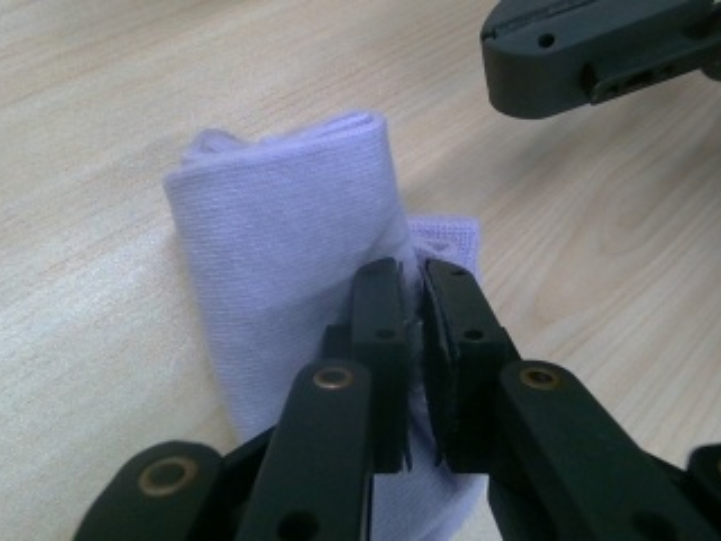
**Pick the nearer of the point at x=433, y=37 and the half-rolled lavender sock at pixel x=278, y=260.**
the half-rolled lavender sock at pixel x=278, y=260

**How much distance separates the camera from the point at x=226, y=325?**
approx. 7.9 cm

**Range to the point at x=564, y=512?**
approx. 4.9 cm

